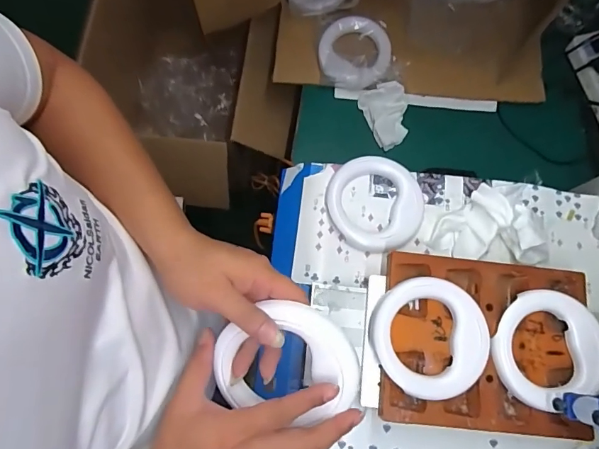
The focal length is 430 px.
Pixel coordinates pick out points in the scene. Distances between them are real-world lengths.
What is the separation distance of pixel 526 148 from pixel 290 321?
2.227 feet

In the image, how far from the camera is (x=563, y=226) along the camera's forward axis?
596 mm

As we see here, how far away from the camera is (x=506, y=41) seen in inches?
30.51

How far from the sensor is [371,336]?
50.1 cm

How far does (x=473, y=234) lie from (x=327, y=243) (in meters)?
0.20

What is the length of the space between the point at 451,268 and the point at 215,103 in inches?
37.02

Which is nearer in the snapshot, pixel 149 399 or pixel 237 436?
pixel 237 436

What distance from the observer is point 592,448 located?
0.52m

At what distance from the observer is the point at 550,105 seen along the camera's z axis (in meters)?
0.81

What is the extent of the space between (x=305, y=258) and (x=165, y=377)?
23.4cm

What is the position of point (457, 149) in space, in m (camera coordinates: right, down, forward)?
(0.301, -0.142, 0.806)

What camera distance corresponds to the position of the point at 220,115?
50.08 inches

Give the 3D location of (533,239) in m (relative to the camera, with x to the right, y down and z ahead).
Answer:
(0.298, 0.019, 0.538)

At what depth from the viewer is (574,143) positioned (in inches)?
31.40

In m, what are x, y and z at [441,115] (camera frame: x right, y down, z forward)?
(0.275, -0.212, 0.822)

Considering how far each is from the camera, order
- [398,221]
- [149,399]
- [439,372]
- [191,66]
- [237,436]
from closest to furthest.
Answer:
[237,436], [149,399], [439,372], [398,221], [191,66]

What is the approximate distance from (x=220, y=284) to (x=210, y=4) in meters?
0.59

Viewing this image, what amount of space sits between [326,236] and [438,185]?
0.586ft

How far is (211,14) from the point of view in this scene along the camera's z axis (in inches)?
30.24

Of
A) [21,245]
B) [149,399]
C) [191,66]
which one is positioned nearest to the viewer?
[21,245]

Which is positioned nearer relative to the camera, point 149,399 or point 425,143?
point 149,399

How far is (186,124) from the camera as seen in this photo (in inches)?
48.84

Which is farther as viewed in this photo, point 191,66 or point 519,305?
point 191,66
